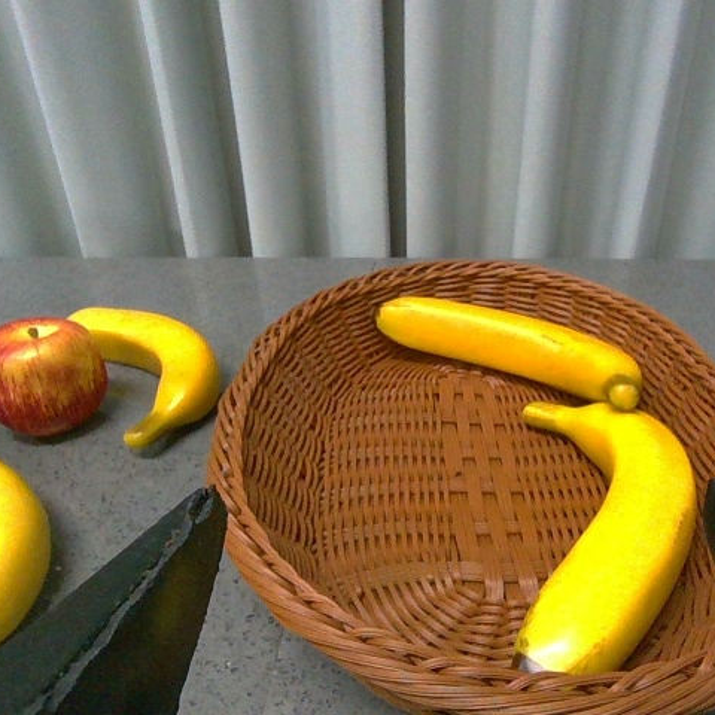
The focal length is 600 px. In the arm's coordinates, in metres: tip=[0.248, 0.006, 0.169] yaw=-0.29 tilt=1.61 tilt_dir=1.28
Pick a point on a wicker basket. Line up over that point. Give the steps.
Wicker basket: pixel (402, 517)
Where the gripper would land: below the picture
Offset right in the picture ≈ -0.011 m
Offset up in the picture ≈ 0.148 m
Picture right, in the arm's axes = (cos(yaw), sin(yaw)) = (cos(-0.29), sin(-0.29)) = (0.958, -0.286)
Picture up, in the arm's axes = (-sin(yaw), cos(yaw)) = (0.286, 0.958)
Move = offset right × picture right + offset up × picture up = -0.011 × (0.958, -0.286) + 0.148 × (0.286, 0.958) = (0.032, 0.145) m
New position = tip + move = (0.248, 0.006) + (0.032, 0.145) = (0.280, 0.151) m
Length of the move = √(0.032² + 0.145²) = 0.148 m
Lined up to begin with (within 0.02 m)? 0.148 ≥ 0.02, so no
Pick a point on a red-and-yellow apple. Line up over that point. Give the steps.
Red-and-yellow apple: pixel (37, 365)
Where the gripper would land: below the picture
Offset right in the picture ≈ -0.221 m
Offset up in the picture ≈ 0.222 m
Picture right, in the arm's axes = (cos(yaw), sin(yaw)) = (cos(-0.29), sin(-0.29)) = (0.958, -0.286)
Picture up, in the arm's axes = (-sin(yaw), cos(yaw)) = (0.286, 0.958)
Move = offset right × picture right + offset up × picture up = -0.221 × (0.958, -0.286) + 0.222 × (0.286, 0.958) = (-0.148, 0.276) m
New position = tip + move = (0.248, 0.006) + (-0.148, 0.276) = (0.100, 0.282) m
Length of the move = √((-0.148)² + 0.276²) = 0.313 m
Lined up to begin with (within 0.02 m)? 0.313 ≥ 0.02, so no
